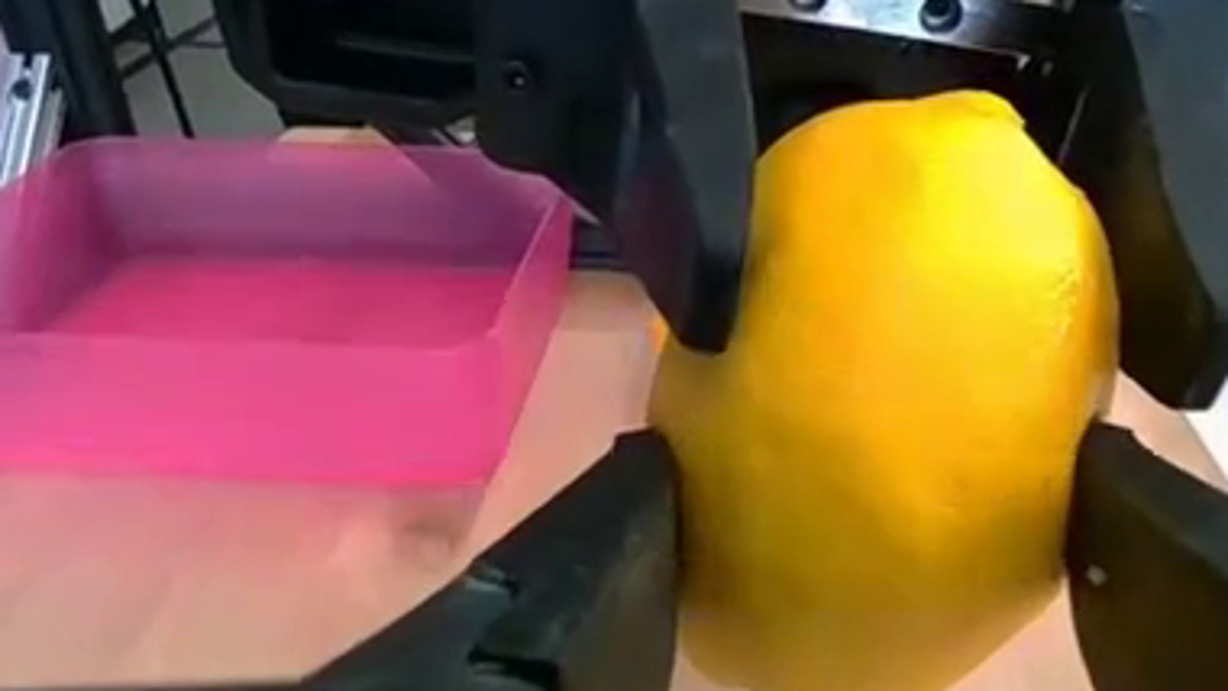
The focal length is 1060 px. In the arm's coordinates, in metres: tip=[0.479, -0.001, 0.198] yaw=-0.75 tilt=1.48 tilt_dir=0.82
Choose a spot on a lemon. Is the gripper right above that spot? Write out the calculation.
Lemon: at (883, 408)
Spot straight below the gripper: (863, 487)
Gap right in the picture ≈ -0.001 m
Gap up in the picture ≈ -0.011 m (measured parallel to the ground, though from here the point appears above the landing spot)
Picture right, in the arm's axes = (cos(yaw), sin(yaw)) = (cos(-0.75), sin(-0.75)) = (0.732, -0.682)
Picture up, in the arm's axes = (-sin(yaw), cos(yaw)) = (0.682, 0.732)
Move = gap right × picture right + gap up × picture up = -0.001 × (0.732, -0.682) + (-0.011) × (0.682, 0.732) = (-0.008, -0.007) m
New position = tip + move = (0.479, -0.001) + (-0.008, -0.007) = (0.471, -0.008) m
Length of the move = √((-0.008)² + (-0.007)²) = 0.011 m
Lined up (within 0.02 m)? 0.011 < 0.02, so yes
